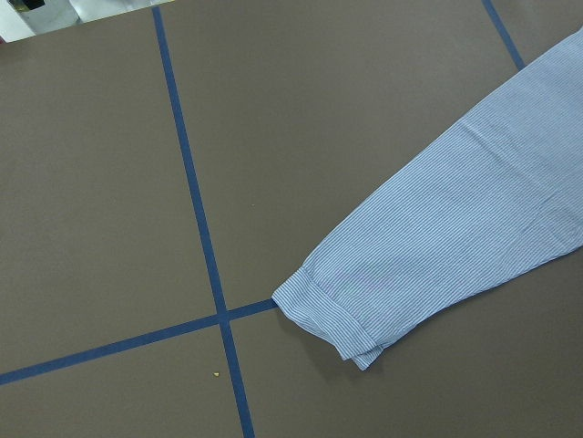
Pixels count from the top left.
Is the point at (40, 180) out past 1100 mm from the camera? no
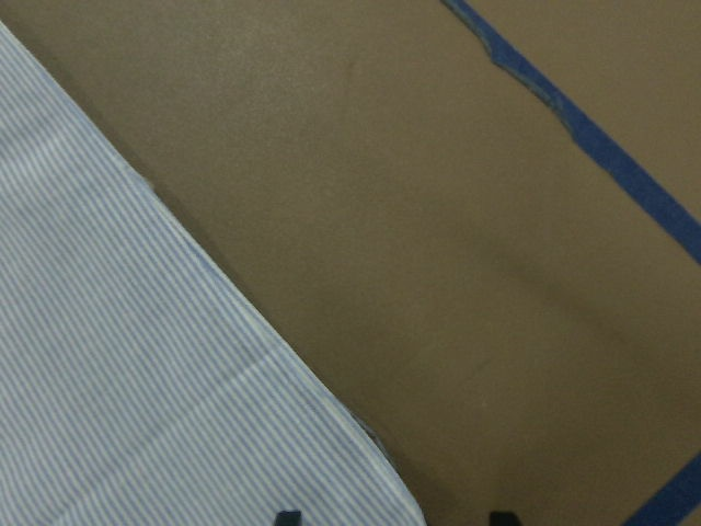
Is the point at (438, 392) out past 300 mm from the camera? no
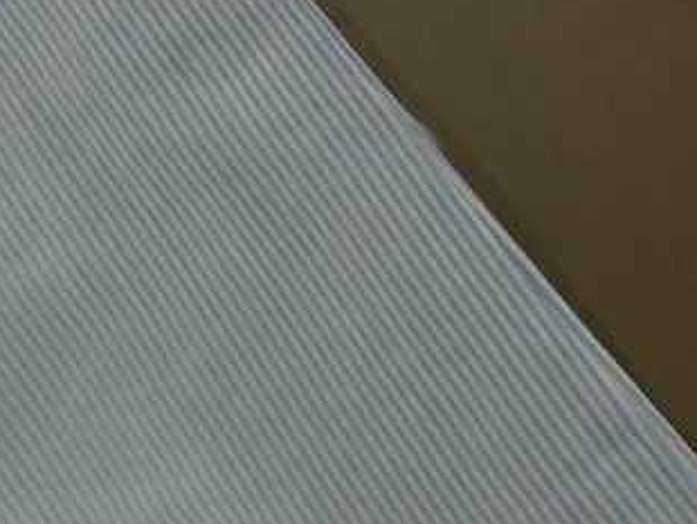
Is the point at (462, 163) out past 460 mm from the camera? no
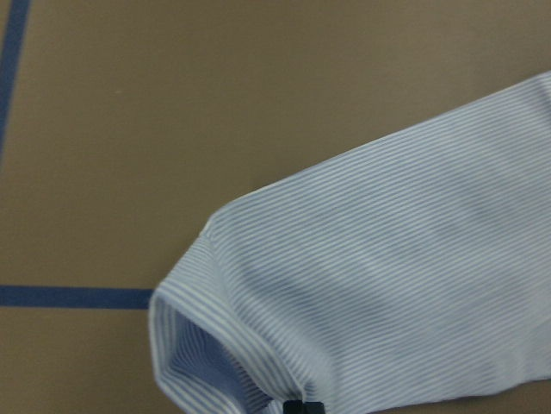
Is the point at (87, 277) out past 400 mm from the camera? no
